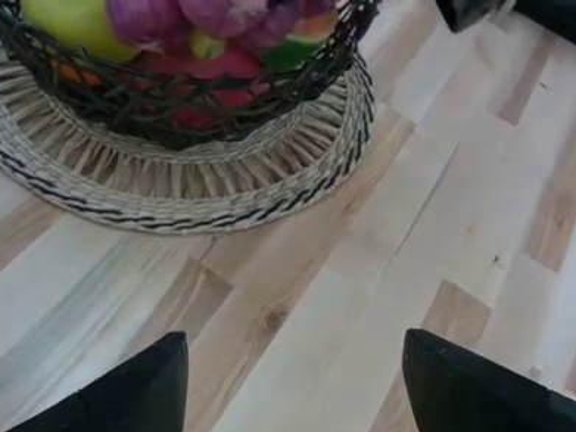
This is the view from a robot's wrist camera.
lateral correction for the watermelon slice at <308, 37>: right
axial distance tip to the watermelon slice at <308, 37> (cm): 21.9
